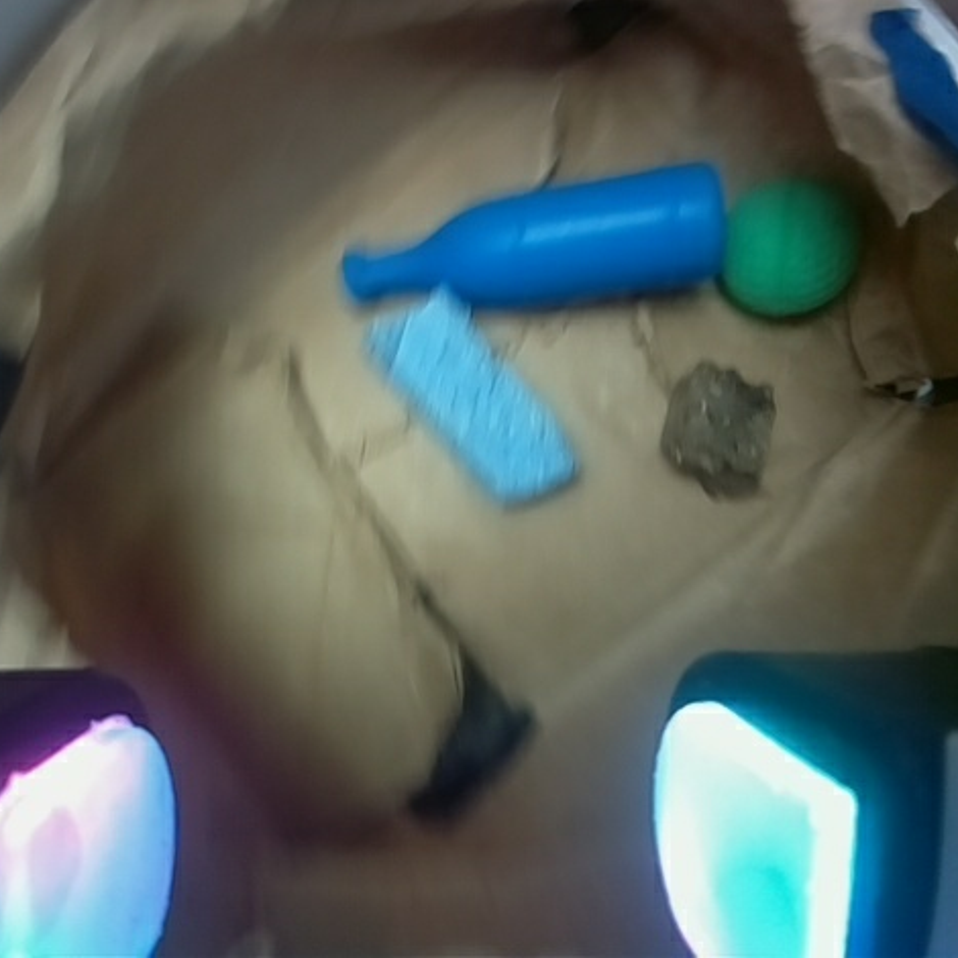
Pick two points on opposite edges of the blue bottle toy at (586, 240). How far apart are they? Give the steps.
Actual span ≈ 11.0 cm
Endpoints: (343, 274), (725, 221)
Apparent span = √((725 - 343)² + (274 - 221)²) = 386 px
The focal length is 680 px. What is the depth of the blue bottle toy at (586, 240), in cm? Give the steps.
Distance from the camera = focal length · actual span / apparent span = 680 · 11.0 / 386 = 19.4 cm
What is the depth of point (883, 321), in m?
0.19
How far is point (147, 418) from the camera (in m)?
0.22
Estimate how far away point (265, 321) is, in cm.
22.1
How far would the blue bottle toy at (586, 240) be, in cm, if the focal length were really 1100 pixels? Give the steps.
Distance from the camera = focal length · actual span / apparent span = 1100 · 11.0 / 386 = 31.3 cm
